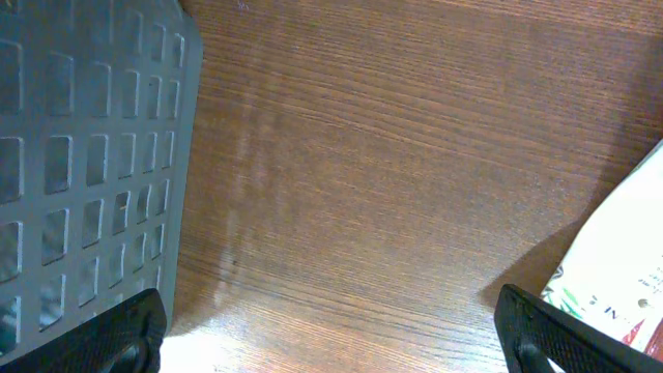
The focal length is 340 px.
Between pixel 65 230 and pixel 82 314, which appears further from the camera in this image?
pixel 82 314

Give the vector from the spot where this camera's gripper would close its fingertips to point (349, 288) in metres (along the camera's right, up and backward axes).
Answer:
(0.016, -0.055, -0.201)

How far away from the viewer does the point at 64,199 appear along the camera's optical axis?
0.559 ft

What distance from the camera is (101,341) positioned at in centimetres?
7.0

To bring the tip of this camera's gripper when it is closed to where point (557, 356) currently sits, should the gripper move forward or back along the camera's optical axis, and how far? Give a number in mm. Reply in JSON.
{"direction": "back", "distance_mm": 24}

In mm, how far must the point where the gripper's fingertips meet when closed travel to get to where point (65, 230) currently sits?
161

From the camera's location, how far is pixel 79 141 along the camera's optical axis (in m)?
0.172

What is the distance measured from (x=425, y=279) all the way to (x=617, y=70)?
0.676ft

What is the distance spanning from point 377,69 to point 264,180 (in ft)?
0.437

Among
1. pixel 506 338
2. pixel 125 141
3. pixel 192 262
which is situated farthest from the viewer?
pixel 192 262

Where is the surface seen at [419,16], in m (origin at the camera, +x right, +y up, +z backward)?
(0.066, 0.130, -0.254)

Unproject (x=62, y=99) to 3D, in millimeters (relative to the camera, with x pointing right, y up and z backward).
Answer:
(-128, 42, -158)

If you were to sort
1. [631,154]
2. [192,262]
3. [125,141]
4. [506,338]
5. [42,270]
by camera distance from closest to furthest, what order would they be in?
[506,338]
[42,270]
[125,141]
[631,154]
[192,262]

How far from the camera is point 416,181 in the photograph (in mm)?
272

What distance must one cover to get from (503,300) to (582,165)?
0.212 m

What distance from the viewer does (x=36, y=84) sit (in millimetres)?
144

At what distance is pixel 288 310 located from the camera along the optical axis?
1.021 feet

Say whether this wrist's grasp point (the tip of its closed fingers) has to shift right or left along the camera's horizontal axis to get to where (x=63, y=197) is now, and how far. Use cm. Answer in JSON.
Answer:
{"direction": "left", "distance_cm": 13.6}

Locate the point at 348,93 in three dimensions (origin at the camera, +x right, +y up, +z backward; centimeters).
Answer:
(1.3, 7.6, -27.3)

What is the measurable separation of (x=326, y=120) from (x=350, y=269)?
129 mm

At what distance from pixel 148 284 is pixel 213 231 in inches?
2.70

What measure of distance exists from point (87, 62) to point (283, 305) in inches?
9.35

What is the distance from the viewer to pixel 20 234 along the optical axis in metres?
0.150

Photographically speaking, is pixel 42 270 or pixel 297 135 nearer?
pixel 42 270

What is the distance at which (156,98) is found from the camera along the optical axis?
0.236m

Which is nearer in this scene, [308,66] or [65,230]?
[65,230]

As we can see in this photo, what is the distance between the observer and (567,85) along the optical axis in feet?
0.790
